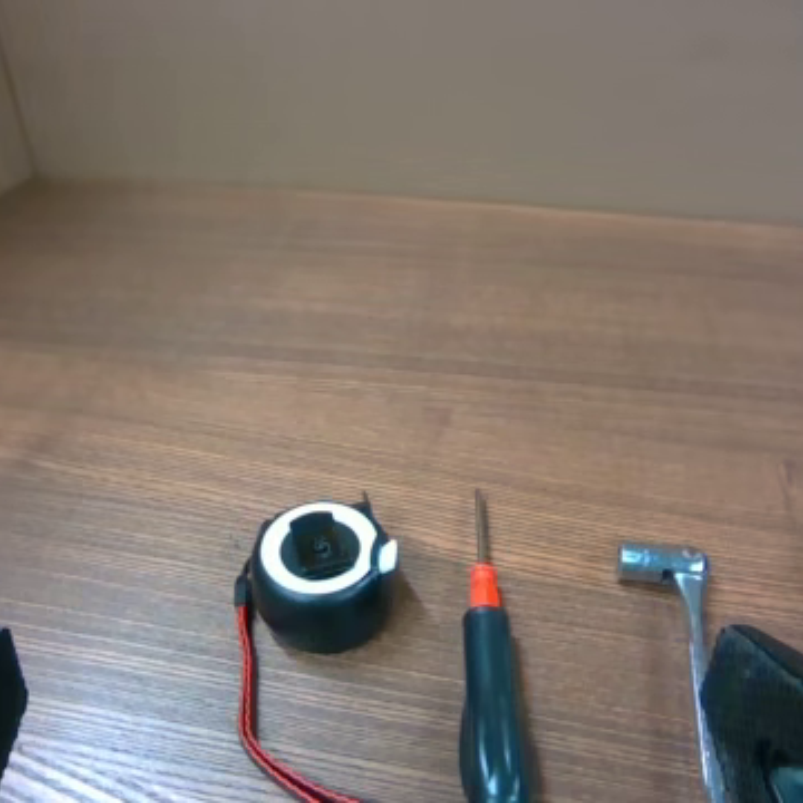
Query: Is the round black tape reel's width under 1 inch?
Result: No
Query: Estimate how far from the lens the screwdriver is. Tell me briefly.
Result: It's about 9 inches away.
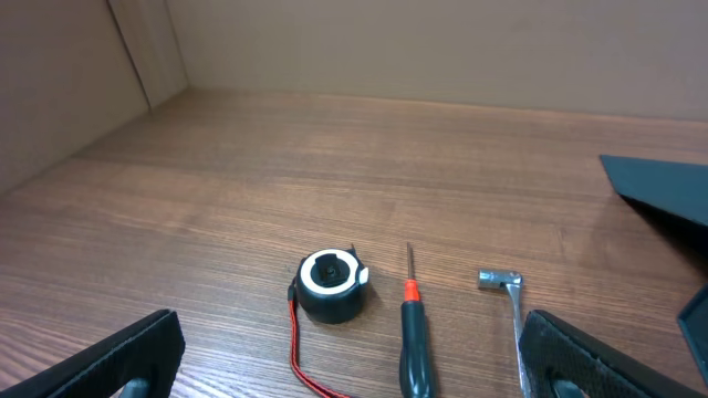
Query: Estimate how far from the lens the screwdriver is. Tell me briefly.
Result: It's about 9 inches away.
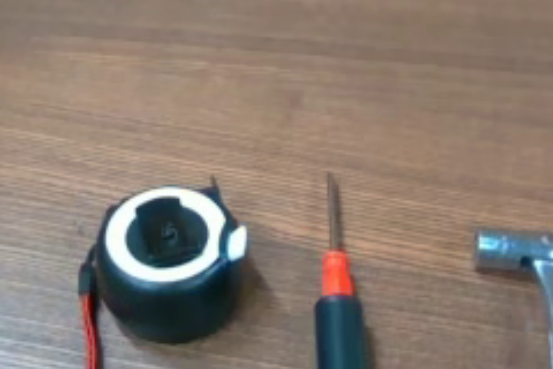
Query: Estimate how far from the lens the round black tape reel is. Tell me briefly.
Result: It's about 11 inches away.
